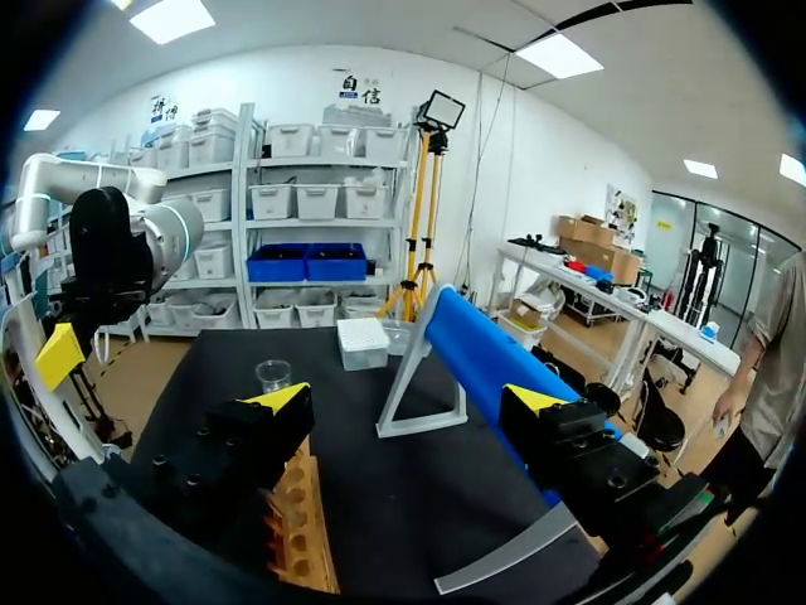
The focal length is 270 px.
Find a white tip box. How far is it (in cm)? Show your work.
Location: (362, 342)
Edge pixels: (339, 346), (390, 341)
Apparent size = sqrt((390 - 339)^2 + (346 - 341)^2) = 51 px
Real size ≈ 11.1 cm
Distance = focal length * real size / apparent size = 270 * 11.1 / 51 = 58.8 cm
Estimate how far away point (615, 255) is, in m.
2.21
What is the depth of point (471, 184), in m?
2.40
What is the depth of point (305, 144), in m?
1.44
